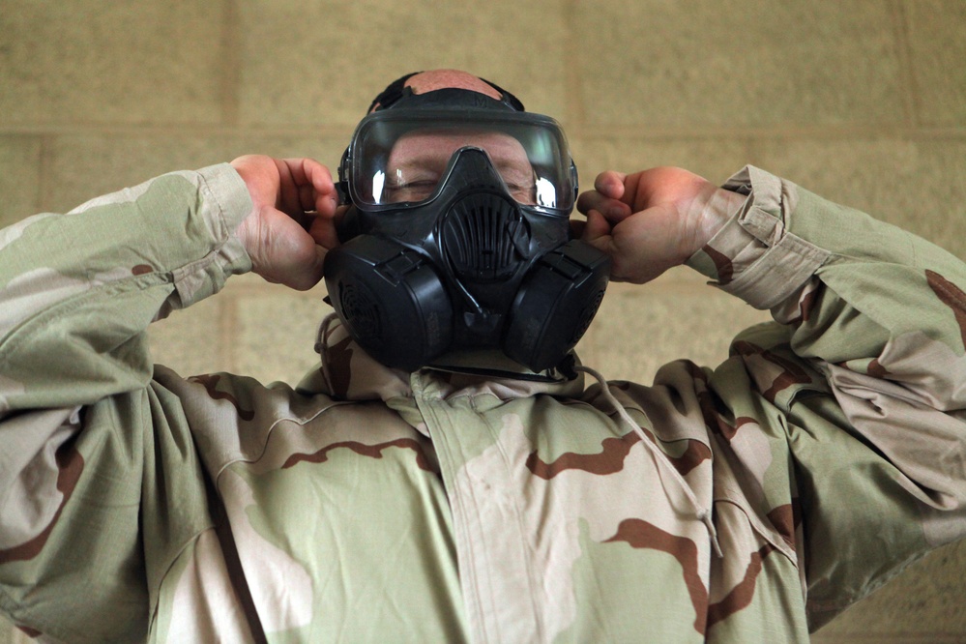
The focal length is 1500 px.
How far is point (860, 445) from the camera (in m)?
1.131
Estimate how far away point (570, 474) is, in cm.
108.2
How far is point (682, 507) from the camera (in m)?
1.088
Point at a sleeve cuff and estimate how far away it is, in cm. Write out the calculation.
Pixel: (759, 244)
Opposite edges: (756, 307), (763, 171)
Apparent size = √((763 − 756)² + (307 − 171)²) = 136 px
Real size ≈ 10.6 cm
Depth = focal length × real size ÷ apparent size = 1500 × 10.6 ÷ 136 = 116.9 cm
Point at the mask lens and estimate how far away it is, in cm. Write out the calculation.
Pixel: (434, 145)
Opposite edges: (351, 155), (570, 159)
Apparent size = √((570 − 351)² + (159 − 155)²) = 219 px
Real size ≈ 17.1 cm
Depth = focal length × real size ÷ apparent size = 1500 × 17.1 ÷ 219 = 117.1 cm
